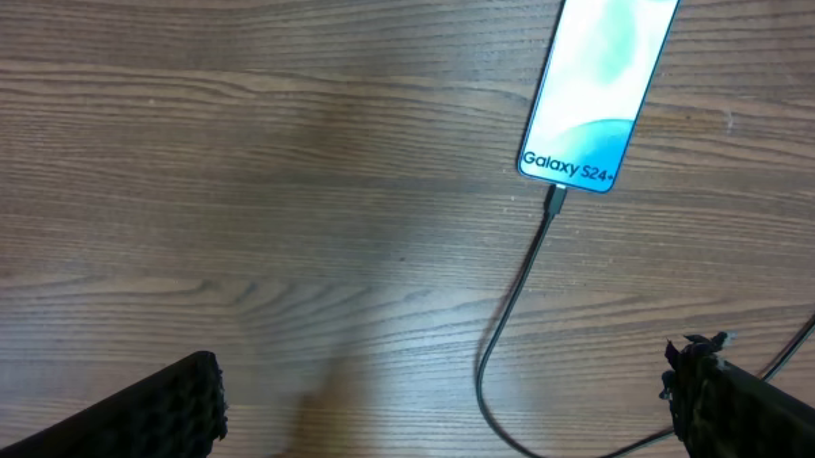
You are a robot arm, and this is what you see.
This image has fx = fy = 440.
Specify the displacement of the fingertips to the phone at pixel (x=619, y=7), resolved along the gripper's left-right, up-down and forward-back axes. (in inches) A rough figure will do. right 5, then up 3, then forward 10
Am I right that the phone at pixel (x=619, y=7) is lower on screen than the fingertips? no
